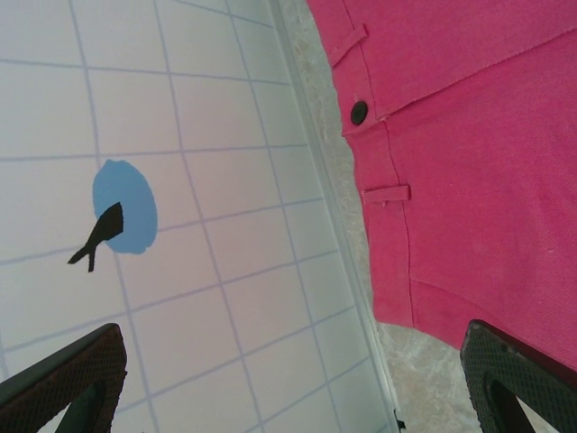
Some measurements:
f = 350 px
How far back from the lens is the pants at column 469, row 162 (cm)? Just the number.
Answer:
25.3
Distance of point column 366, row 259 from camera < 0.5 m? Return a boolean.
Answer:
true
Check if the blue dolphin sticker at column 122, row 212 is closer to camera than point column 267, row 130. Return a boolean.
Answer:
true
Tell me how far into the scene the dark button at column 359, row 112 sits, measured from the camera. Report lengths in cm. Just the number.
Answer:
31.4
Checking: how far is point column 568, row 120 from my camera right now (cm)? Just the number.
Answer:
20.9
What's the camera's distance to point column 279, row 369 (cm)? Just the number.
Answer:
35.6
